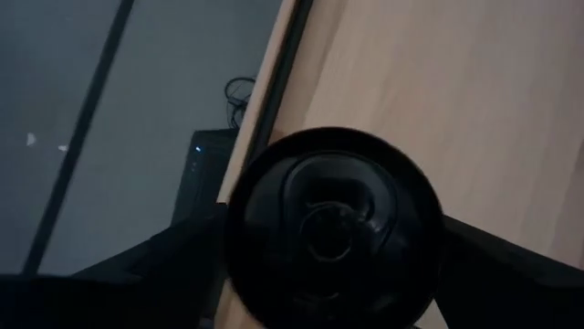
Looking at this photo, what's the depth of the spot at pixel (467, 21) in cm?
22.4

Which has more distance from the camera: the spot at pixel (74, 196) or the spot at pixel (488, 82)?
spot at pixel (74, 196)

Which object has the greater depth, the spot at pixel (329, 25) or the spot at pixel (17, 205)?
spot at pixel (17, 205)

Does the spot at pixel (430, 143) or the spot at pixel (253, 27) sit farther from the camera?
spot at pixel (253, 27)

